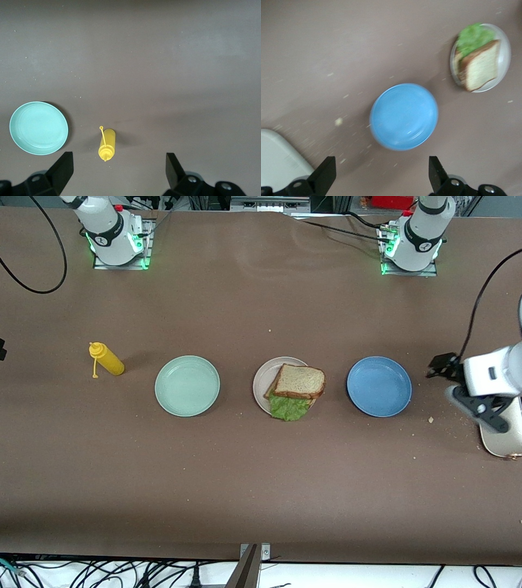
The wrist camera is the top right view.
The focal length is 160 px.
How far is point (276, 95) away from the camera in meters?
0.400

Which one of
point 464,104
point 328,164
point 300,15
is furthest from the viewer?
point 464,104

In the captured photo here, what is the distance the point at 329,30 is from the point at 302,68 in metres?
0.119

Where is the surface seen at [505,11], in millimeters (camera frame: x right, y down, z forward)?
(350, -273, 487)

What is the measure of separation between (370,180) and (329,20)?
0.473m

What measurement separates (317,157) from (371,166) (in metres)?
0.160

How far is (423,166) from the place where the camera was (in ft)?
1.735

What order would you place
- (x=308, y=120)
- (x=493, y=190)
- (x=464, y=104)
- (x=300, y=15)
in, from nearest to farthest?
(x=493, y=190)
(x=300, y=15)
(x=308, y=120)
(x=464, y=104)

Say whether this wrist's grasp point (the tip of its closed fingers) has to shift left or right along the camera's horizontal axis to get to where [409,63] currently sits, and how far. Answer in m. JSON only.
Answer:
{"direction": "right", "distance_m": 0.059}

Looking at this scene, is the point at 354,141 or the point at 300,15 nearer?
the point at 300,15

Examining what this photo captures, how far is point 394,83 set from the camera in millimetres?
457

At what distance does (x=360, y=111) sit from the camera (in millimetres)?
452

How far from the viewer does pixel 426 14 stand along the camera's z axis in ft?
1.447

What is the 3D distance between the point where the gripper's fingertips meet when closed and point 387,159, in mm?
356

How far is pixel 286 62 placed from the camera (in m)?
0.391

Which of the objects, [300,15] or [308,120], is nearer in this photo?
[300,15]

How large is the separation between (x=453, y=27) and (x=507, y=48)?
0.186 meters

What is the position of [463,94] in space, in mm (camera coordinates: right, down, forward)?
(229, -17, 511)

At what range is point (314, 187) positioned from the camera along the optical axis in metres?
0.112

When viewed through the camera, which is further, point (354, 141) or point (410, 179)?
point (410, 179)

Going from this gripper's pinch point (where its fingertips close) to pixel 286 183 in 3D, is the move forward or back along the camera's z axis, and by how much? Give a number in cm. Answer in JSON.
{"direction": "forward", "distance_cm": 17.3}

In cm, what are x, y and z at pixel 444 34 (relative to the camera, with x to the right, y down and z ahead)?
(15.2, -19.1, 46.3)

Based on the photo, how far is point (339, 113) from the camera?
1.446 ft

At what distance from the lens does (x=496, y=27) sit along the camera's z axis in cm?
46.8

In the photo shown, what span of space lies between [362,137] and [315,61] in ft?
0.800

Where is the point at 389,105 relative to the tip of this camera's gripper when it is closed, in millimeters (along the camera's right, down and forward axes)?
(1, -45, 295)

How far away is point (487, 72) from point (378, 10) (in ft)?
1.148
